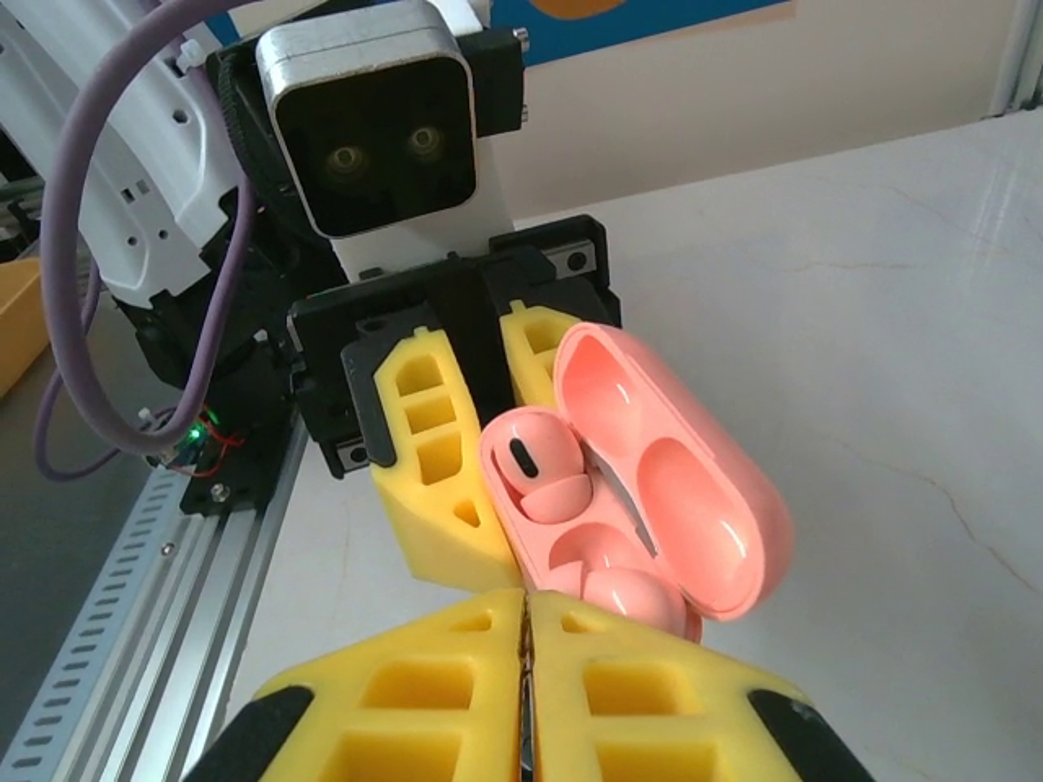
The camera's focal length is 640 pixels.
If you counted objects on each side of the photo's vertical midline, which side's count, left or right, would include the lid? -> Right.
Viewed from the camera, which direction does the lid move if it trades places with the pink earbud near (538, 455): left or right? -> Left.
